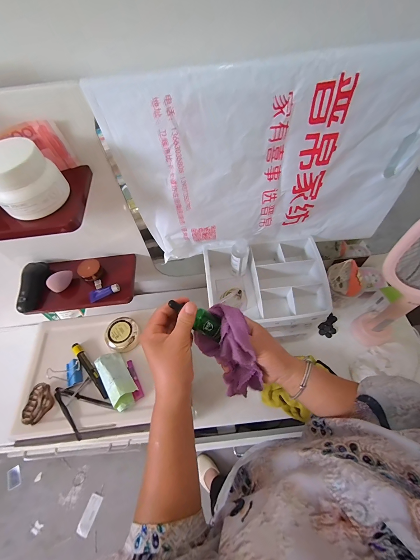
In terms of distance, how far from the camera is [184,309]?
12.22 inches

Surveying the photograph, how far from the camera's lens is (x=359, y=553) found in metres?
0.189

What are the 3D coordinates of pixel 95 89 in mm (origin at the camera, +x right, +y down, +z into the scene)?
(-150, -250, 317)

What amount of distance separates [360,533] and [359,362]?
1.709ft

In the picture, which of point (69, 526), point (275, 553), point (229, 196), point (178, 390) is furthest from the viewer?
point (69, 526)

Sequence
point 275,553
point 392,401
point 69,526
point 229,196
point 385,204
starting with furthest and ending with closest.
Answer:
point 69,526, point 385,204, point 229,196, point 392,401, point 275,553

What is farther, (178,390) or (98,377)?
(98,377)

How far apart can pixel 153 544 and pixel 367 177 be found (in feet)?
2.047

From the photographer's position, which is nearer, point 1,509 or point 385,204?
point 385,204

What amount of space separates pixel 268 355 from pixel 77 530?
1406mm

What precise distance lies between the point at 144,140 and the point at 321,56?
0.261 meters

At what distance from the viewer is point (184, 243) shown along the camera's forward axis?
0.550m

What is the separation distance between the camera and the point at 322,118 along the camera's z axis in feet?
1.187

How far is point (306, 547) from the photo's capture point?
0.652ft

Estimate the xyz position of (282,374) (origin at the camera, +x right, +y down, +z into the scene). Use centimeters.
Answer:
(10.3, 13.4, 34.3)

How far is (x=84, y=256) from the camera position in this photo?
57.8 centimetres

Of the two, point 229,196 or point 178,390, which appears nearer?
point 178,390

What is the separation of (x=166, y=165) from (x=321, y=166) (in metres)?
0.270

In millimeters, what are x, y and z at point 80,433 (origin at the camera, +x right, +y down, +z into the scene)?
(-236, 280, 440)

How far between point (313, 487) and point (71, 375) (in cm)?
46.0

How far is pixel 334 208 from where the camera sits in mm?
520

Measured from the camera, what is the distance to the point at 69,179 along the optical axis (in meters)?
0.375

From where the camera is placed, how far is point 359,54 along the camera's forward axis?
31.6 centimetres
